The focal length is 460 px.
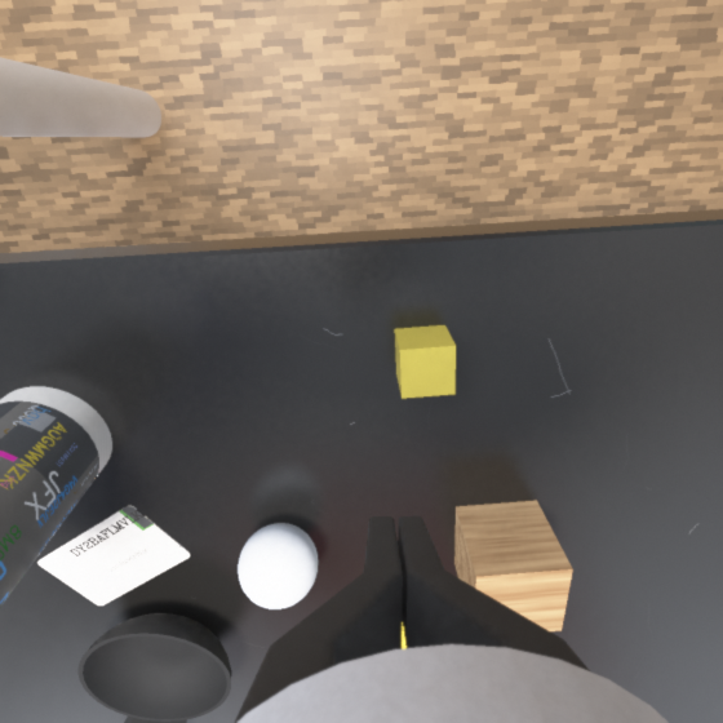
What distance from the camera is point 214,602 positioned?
321 millimetres

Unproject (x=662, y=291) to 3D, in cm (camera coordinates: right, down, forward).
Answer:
(15.1, -3.5, 22.8)

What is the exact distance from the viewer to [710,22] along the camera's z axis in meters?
0.932

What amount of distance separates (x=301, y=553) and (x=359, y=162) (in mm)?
951

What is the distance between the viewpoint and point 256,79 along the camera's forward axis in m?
0.953

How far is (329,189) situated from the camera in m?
1.052

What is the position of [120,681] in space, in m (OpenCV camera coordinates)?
(-0.174, 0.231, 0.329)

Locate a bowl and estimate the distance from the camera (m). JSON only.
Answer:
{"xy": [158, 669], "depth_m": 0.341}

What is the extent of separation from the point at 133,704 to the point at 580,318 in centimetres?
39.8

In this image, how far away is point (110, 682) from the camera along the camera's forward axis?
324 mm

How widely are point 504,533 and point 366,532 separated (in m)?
0.086

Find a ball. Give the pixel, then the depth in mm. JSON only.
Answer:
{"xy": [278, 566], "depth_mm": 251}

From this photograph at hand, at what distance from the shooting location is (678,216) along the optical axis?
228 millimetres

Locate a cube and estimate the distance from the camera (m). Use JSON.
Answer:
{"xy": [425, 362], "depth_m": 0.213}

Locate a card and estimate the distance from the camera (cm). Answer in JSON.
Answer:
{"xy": [115, 557], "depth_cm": 29.7}

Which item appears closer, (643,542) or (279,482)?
(279,482)

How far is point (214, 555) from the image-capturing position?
0.301m

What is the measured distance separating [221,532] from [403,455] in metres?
0.129

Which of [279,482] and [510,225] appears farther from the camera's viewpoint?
[279,482]

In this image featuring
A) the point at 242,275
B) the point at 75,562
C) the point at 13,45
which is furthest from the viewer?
the point at 13,45

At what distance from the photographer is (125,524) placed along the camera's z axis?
0.285m
